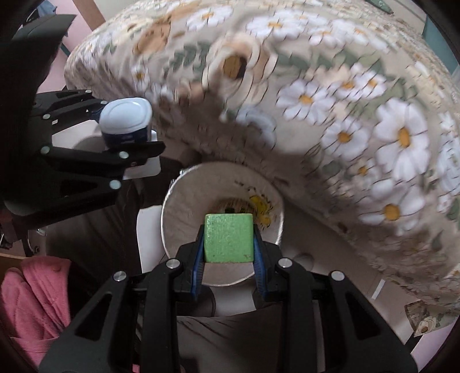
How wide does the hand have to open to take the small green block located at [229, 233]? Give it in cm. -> 2.8
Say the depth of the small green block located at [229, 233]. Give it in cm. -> 9.9
